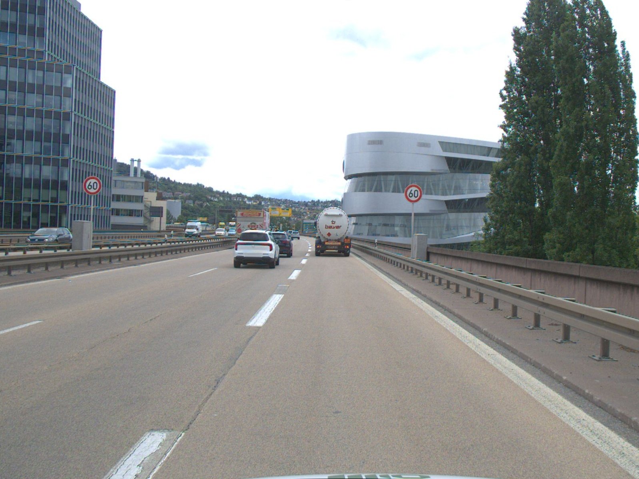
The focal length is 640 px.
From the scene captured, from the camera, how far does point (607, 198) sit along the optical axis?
3530 centimetres

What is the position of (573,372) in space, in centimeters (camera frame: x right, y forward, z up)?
(284, 713, -142)

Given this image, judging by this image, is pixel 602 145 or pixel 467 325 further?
pixel 602 145

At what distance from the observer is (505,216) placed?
47.9m

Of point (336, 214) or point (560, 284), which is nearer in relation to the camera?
point (560, 284)

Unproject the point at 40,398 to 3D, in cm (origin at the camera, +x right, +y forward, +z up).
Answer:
(-256, 605, -140)

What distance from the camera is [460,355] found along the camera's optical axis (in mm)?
8525

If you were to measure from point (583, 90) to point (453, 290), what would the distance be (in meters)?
24.0

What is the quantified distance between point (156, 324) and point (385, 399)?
605 cm

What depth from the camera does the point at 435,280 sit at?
21.3 m

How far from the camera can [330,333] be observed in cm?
1043

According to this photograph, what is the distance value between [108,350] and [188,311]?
4414 mm

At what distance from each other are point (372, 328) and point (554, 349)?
10.7ft

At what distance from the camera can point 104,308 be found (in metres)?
13.3

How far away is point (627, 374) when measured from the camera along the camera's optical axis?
698 centimetres

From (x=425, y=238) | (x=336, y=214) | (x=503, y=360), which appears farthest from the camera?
(x=336, y=214)

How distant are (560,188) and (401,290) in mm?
21136

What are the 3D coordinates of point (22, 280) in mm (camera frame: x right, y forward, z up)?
(-8914, 19778, -1179)

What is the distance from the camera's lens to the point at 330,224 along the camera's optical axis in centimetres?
4509

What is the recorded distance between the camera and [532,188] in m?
45.0

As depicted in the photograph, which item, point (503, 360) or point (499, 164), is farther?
point (499, 164)

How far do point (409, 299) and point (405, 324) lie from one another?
472 centimetres

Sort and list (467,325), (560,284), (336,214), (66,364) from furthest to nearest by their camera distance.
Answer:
(336,214) > (560,284) > (467,325) > (66,364)
